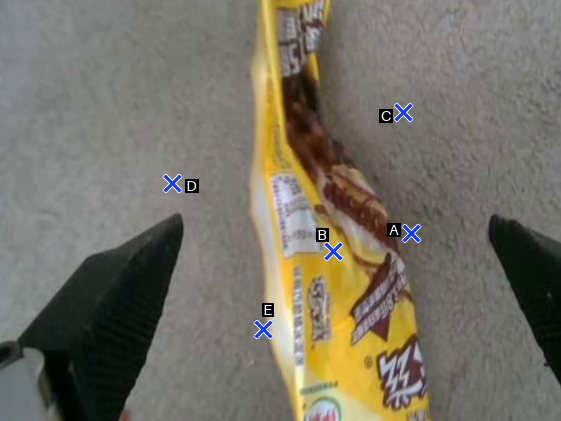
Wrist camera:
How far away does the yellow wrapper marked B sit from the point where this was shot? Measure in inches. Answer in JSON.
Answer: {"estimate_in": 6.3}
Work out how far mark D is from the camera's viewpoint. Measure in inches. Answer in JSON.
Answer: {"estimate_in": 8.1}
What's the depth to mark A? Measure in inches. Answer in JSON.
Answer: {"estimate_in": 7.1}
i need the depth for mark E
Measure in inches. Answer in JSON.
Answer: {"estimate_in": 7.4}
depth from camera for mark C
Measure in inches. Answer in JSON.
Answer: {"estimate_in": 7.4}
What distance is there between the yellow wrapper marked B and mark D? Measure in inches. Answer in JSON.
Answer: {"estimate_in": 4.0}
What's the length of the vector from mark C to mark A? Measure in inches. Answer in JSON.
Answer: {"estimate_in": 2.0}
